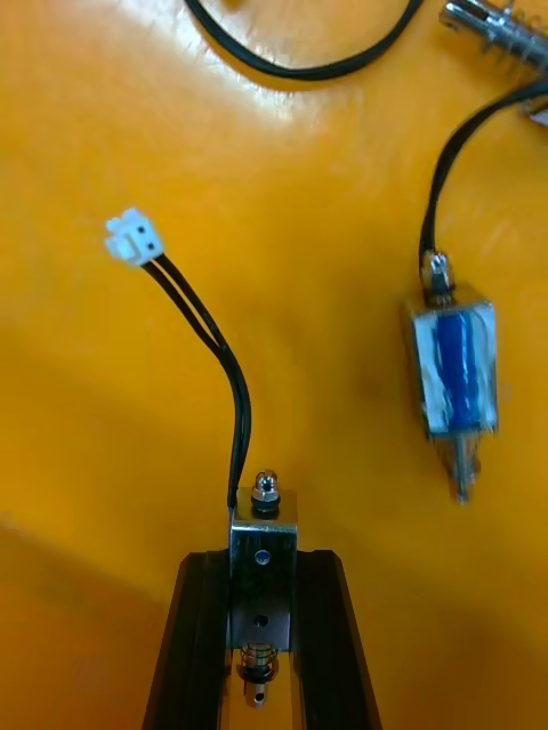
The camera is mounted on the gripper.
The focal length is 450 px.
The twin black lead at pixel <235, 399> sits 11 cm from the camera.
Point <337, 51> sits 9 cm from the camera.
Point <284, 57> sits 9 cm from the camera.
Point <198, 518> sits 12 cm from the camera.
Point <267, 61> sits 8 cm from the camera.
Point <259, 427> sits 11 cm from the camera.
